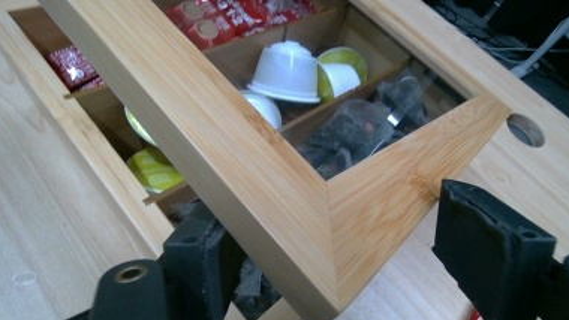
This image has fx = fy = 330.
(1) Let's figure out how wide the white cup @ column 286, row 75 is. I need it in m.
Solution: 0.040
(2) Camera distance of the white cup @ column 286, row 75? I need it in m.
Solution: 0.211
